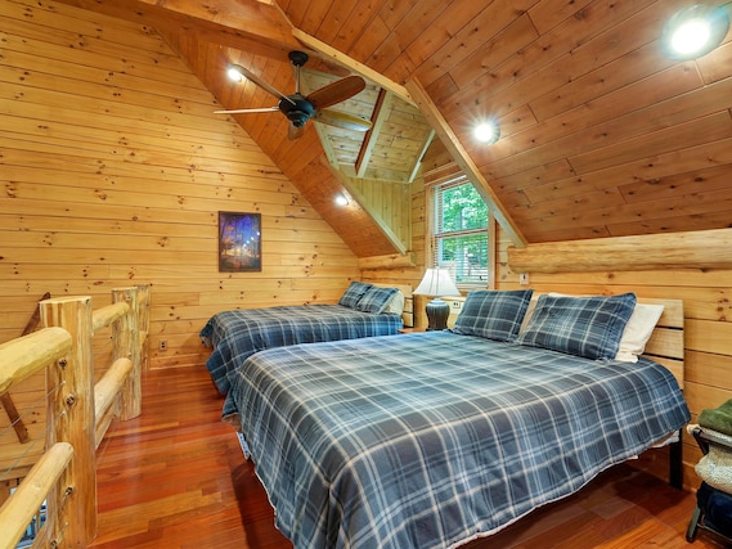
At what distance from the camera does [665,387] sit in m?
1.90

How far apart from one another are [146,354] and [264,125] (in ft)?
9.29

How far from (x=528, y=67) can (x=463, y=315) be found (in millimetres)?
1677

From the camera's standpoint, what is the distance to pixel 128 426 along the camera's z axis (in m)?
2.69

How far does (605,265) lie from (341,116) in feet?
6.96

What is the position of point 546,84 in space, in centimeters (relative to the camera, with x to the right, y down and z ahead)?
(92, -98, 189)

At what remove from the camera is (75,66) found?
3.88m

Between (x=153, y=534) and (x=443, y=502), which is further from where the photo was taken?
(x=153, y=534)

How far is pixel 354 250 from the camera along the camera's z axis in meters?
5.39

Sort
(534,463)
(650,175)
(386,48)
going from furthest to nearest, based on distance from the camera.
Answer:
(386,48) > (650,175) > (534,463)

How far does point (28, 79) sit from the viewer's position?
146 inches

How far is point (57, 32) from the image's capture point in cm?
381

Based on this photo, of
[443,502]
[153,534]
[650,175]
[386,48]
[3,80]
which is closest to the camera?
[443,502]

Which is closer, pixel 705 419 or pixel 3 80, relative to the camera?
pixel 705 419

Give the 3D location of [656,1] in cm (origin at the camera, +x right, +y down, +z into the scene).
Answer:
(110, -103, 140)

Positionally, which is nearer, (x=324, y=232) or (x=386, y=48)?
(x=386, y=48)

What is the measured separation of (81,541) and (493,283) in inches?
118

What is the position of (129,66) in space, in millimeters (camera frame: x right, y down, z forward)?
(-2649, -2333, 4096)

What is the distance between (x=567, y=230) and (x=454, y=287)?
100 centimetres

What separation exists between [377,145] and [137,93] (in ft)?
9.29

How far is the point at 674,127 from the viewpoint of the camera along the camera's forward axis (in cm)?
167

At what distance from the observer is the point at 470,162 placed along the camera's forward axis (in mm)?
2598

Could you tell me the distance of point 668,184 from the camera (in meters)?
1.88
